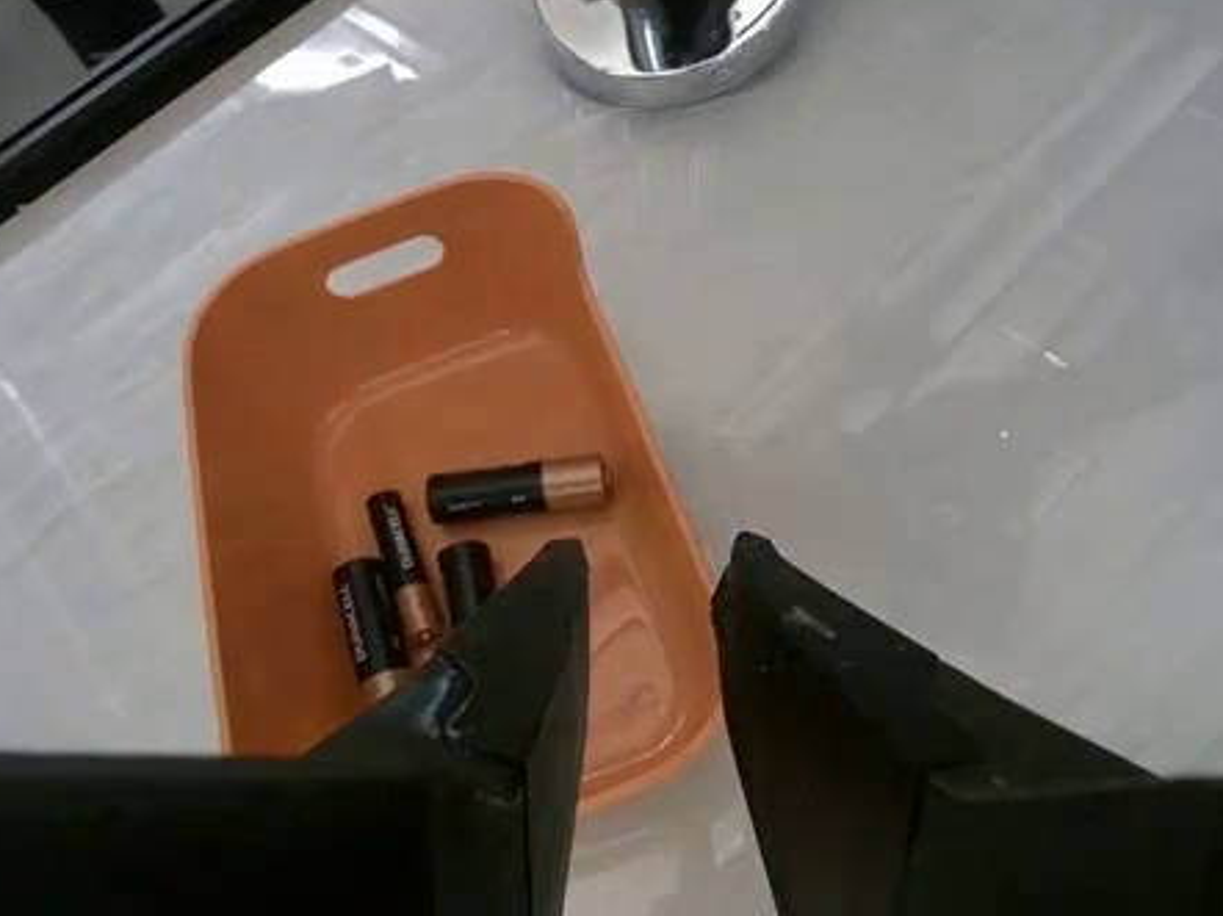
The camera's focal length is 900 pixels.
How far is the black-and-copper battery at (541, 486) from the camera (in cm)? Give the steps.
Actual size ≈ 4.9 cm
Opposite edges: (426, 498), (611, 479)
Size in the image = sqrt((611 - 426)^2 + (498 - 479)^2) = 186 px
Depth = focal length * actual size / size in the image = 900 * 4.9 / 186 = 23.7 cm
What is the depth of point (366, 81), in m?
0.355
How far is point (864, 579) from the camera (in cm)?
22.2
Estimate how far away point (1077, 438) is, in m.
0.226
